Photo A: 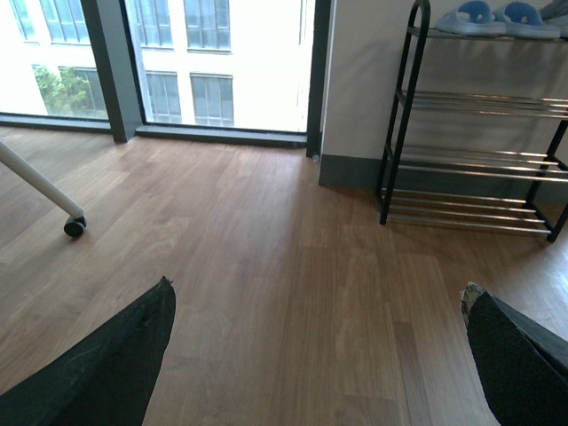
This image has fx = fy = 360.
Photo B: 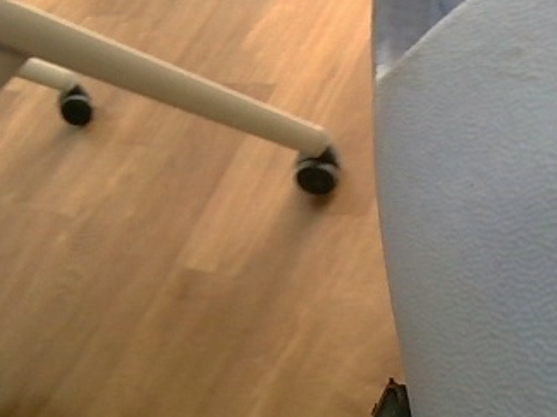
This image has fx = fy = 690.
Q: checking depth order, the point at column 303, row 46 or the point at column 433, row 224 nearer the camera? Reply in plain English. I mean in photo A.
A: The point at column 433, row 224, I think.
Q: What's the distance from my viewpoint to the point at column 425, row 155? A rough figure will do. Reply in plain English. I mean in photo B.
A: About 3 inches from the camera.
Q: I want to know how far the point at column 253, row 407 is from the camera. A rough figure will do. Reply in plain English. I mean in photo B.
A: It's roughly 26 inches from the lens.
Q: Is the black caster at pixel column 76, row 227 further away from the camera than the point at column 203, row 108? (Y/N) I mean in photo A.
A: N
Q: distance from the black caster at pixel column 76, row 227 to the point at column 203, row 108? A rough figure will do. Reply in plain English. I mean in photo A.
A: Looks like 34 inches.
